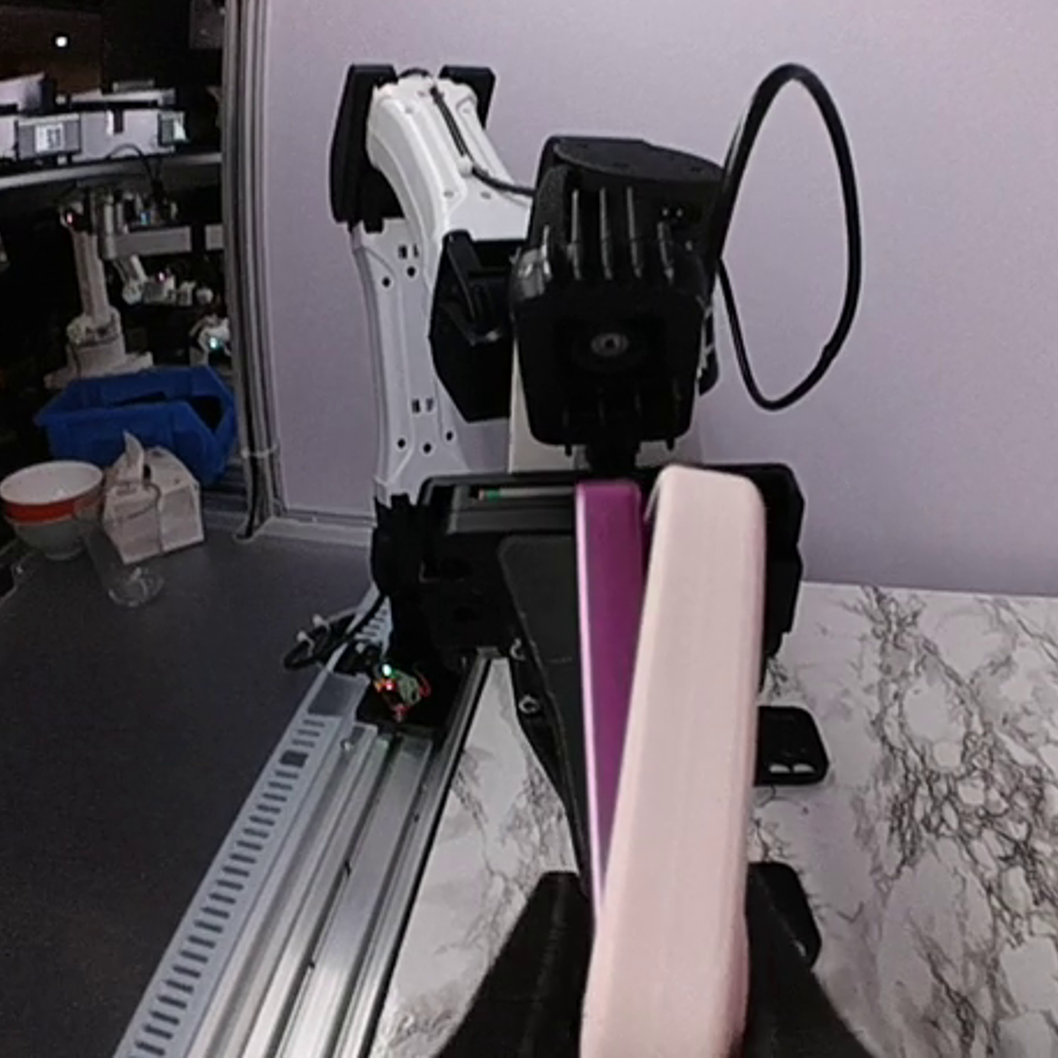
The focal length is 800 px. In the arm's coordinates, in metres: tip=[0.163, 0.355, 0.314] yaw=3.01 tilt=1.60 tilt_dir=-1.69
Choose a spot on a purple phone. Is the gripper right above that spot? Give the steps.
Purple phone: at (610, 508)
Going straight down, the gripper lands at: (649, 901)
Error right in the picture ≈ -0.009 m
Error up in the picture ≈ 0.026 m
Picture right, in the arm's axes = (cos(yaw), sin(yaw)) = (cos(3.01), sin(3.01)) = (-0.991, 0.131)
Picture up, in the arm's axes = (-sin(yaw), cos(yaw)) = (-0.131, -0.991)
Move = error right × picture right + error up × picture up = -0.009 × (-0.991, 0.131) + 0.026 × (-0.131, -0.991) = (0.006, -0.027) m
Target = tip + move = (0.163, 0.355) + (0.006, -0.027) = (0.169, 0.328) m
Length of the move = √(0.006² + (-0.027)²) = 0.028 m
Lined up (within 0.02 m)? 0.028 ≥ 0.02, so no
